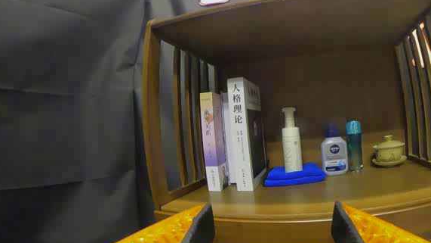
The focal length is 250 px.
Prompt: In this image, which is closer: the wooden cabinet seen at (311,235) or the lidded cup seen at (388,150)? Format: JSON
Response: {"estimate": "wooden cabinet"}

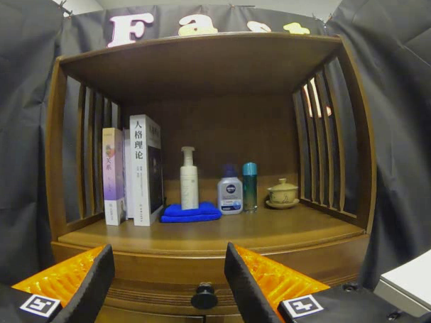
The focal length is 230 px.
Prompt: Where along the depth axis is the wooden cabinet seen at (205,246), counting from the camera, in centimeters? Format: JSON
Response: {"estimate_cm": 33.4}

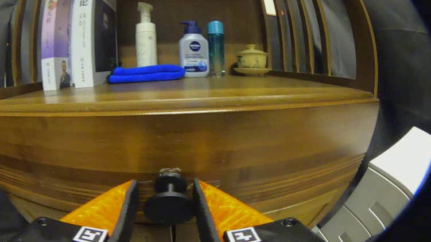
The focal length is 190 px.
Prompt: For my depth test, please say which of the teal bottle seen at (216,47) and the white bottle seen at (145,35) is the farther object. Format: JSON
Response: {"estimate": "teal bottle"}

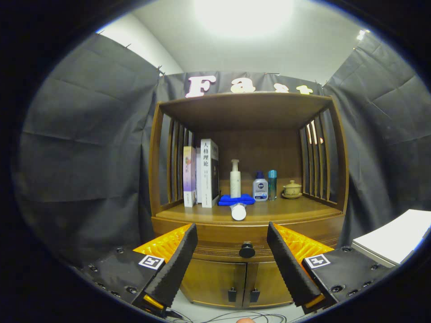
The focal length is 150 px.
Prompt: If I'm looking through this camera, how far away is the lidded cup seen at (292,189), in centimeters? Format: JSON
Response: {"estimate_cm": 51.4}

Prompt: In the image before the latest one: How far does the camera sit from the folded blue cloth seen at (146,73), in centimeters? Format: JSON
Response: {"estimate_cm": 28.8}

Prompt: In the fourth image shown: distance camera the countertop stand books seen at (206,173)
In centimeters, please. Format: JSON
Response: {"estimate_cm": 48.4}

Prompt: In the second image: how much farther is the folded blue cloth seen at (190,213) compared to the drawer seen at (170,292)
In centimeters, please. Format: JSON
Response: {"estimate_cm": 18.8}

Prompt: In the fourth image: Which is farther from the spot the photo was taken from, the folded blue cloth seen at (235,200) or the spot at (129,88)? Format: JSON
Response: {"estimate": "spot at (129,88)"}

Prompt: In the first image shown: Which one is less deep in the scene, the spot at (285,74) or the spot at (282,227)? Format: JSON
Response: {"estimate": "spot at (282,227)"}

